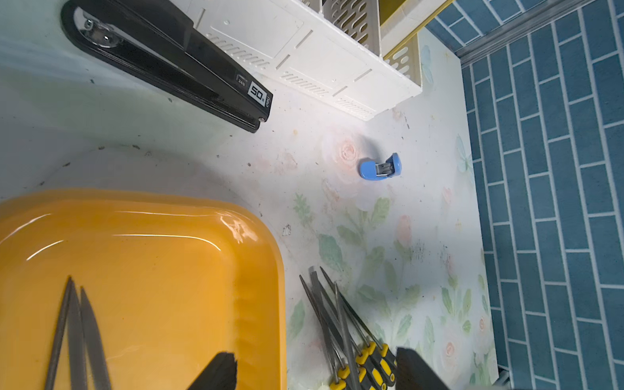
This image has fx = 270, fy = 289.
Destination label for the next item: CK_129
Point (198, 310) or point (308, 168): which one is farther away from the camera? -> Point (308, 168)
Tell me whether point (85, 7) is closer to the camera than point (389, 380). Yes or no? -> Yes
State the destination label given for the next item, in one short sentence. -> The destination label for the next item is CK_129.
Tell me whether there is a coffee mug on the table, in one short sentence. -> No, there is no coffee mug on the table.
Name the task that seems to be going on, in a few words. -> Sorting small tools into a tray
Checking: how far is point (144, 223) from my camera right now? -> ~8 inches
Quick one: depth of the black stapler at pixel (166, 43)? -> ~7 inches
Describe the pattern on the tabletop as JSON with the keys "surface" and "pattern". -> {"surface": "tabletop", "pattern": "floral with green leaves and pale pink flowers"}
